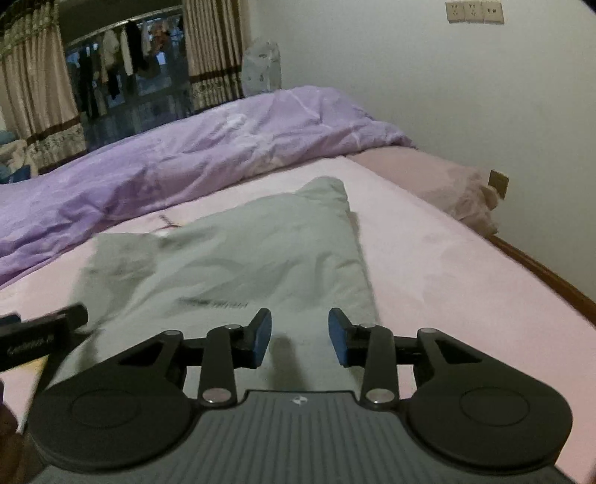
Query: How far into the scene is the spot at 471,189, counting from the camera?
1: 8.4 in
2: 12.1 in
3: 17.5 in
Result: 3: 17.5 in
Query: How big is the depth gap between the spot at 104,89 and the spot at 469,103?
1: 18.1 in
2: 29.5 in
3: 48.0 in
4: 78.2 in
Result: 3: 48.0 in
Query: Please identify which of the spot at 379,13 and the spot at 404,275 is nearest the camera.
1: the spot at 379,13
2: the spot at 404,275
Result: 2: the spot at 404,275
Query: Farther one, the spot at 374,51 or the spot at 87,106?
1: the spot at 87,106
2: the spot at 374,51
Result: 1: the spot at 87,106
